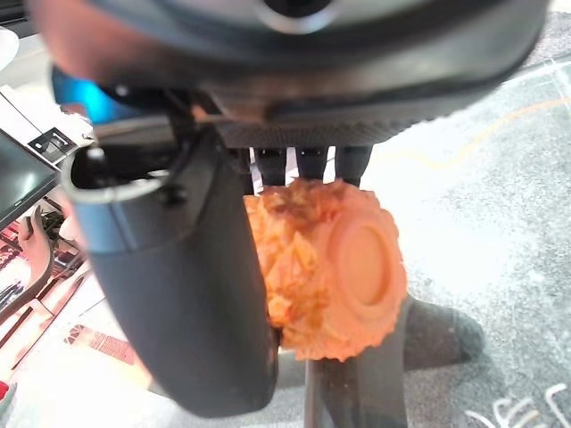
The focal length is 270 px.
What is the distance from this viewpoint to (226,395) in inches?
2.49

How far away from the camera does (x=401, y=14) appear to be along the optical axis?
4.1 cm

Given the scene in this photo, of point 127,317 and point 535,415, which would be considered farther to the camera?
point 535,415

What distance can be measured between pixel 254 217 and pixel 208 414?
0.197 feet

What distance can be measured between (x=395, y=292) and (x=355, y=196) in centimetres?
4.1

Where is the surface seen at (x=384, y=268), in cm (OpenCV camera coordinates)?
(3.9, 1.8, 10.1)

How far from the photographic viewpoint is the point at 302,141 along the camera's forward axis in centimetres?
7.4

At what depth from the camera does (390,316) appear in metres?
0.101

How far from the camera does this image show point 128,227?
0.134ft

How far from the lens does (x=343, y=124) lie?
6.4 cm

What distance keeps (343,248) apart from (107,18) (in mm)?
81

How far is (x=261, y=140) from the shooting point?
0.238ft

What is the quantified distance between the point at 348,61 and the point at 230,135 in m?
0.035

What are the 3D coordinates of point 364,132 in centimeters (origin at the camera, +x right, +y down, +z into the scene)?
(2.1, -2.3, 6.9)

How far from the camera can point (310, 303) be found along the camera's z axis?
0.088 m

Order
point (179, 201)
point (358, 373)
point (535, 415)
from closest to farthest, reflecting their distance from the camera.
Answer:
1. point (179, 201)
2. point (535, 415)
3. point (358, 373)

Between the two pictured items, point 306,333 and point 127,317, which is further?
point 306,333

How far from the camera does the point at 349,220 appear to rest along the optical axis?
0.095 metres

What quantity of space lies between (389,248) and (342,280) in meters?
0.026

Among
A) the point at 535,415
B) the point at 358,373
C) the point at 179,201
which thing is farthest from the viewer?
the point at 358,373

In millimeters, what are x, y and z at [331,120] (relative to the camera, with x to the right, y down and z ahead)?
(11, -22, 58)

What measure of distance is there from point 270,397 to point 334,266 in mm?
43

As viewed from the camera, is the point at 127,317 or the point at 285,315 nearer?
the point at 127,317
